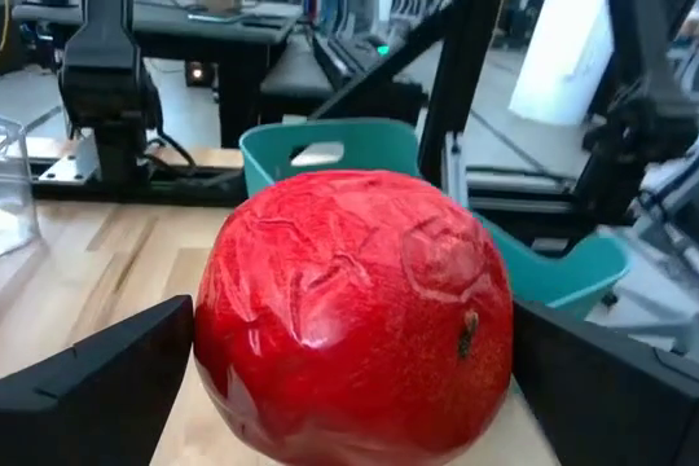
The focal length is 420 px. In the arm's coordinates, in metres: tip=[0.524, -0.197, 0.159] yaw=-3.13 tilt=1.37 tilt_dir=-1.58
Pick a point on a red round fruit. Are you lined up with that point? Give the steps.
Red round fruit: pixel (360, 311)
Where the gripper would land if it went straight down: (349, 309)
Offset right in the image ~ -0.002 m
Offset up in the image ~ -0.025 m
Image right, in the arm's axes = (cos(yaw), sin(yaw)) = (cos(-3.13), sin(-3.13)) = (-1.000, -0.012)
Image up, in the arm's axes = (-sin(yaw), cos(yaw)) = (0.012, -1.000)
Move = offset right * image right + offset up * image up = -0.002 * (-1.000, -0.012) + (-0.025) * (0.012, -1.000) = (0.002, 0.025) m
Target = tip + move = (0.524, -0.197) + (0.002, 0.025) = (0.526, -0.172) m
Distance to move = sqrt(0.002**2 + 0.025**2) = 0.025 m
Lined up (within 0.02 m)? 0.025 >= 0.02, so no
